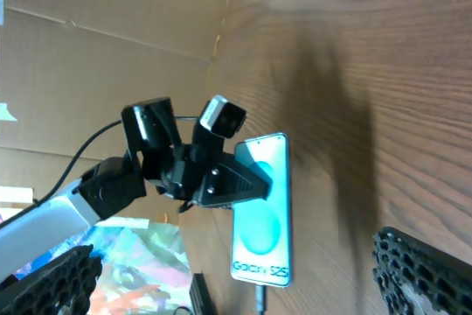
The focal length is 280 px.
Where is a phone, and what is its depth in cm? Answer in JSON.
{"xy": [262, 210], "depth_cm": 27.5}
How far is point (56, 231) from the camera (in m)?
0.357
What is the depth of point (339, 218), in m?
0.309
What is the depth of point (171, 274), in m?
1.128
